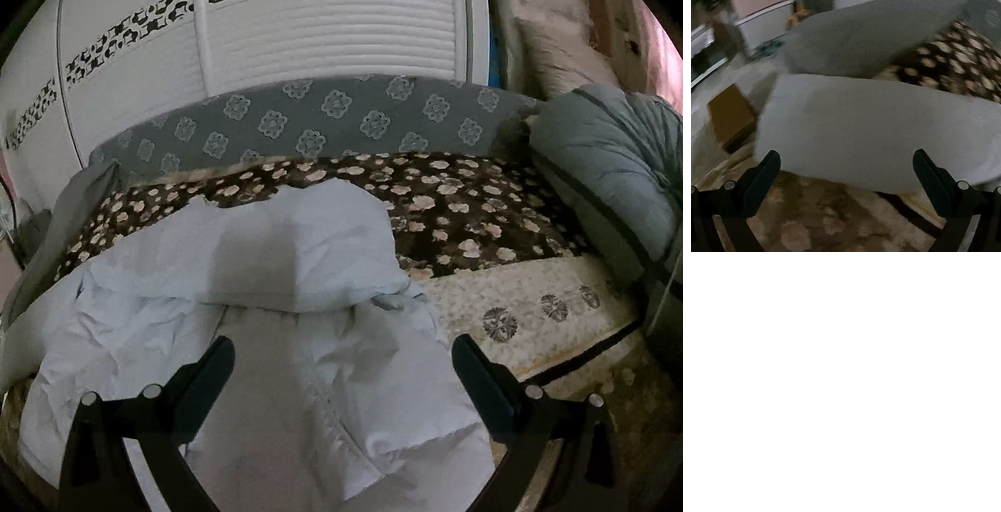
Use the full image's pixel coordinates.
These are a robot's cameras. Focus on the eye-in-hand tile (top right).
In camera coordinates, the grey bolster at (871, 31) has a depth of 30.5 cm.
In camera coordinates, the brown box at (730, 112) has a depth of 51.5 cm.
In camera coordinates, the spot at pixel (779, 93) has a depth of 20.9 cm.
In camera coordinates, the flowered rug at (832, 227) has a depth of 18.2 cm.
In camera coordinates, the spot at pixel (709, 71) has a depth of 101.7 cm.
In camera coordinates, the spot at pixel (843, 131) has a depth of 19.7 cm.
